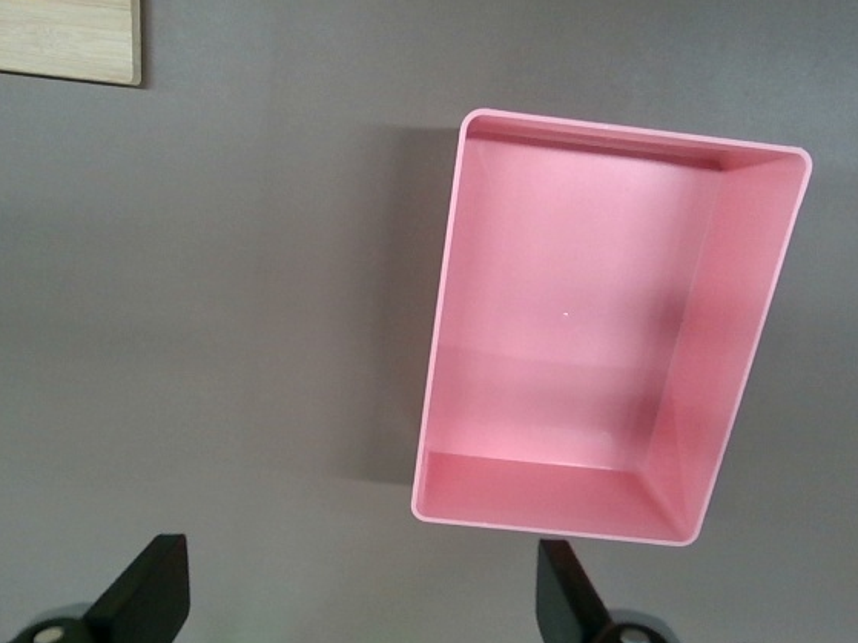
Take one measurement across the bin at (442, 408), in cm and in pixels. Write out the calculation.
Physical size ≈ 25.2 cm
Opposite edges: (437, 312), (753, 352)
Apparent size = √((753 - 437)² + (352 - 312)²) = 319 px
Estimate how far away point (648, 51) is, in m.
0.47
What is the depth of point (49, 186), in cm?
50.3
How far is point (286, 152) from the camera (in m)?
0.49
